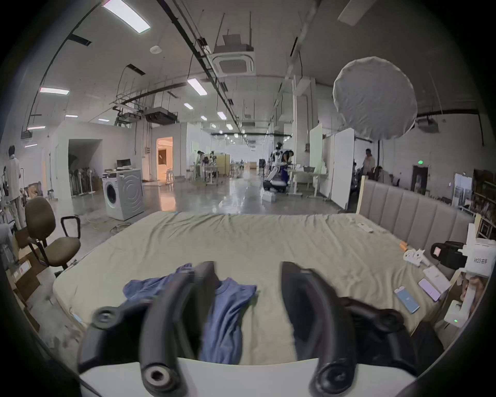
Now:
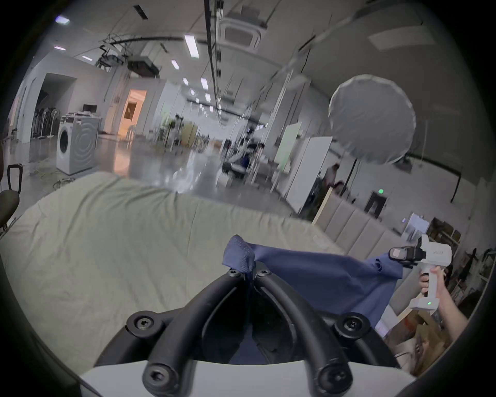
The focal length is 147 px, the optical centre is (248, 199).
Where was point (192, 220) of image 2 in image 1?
[248, 232]
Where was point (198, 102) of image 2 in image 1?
[222, 133]
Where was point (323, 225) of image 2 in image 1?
[366, 212]
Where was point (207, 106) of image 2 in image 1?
[231, 134]
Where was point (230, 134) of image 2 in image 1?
[261, 153]
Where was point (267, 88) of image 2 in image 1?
[279, 99]
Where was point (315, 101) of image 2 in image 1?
[327, 97]
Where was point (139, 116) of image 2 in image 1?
[173, 159]
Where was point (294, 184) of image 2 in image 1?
[335, 182]
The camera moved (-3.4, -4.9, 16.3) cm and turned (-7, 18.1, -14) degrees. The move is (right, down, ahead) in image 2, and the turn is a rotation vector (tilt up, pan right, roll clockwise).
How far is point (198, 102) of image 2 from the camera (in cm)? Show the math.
In image 1: (222, 133)
Lens distortion: too large to triangulate
Depth by eye ≈ 611.1 cm
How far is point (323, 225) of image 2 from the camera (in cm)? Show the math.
In image 1: (366, 212)
Lens distortion: too large to triangulate
Depth by eye ≈ 120.5 cm
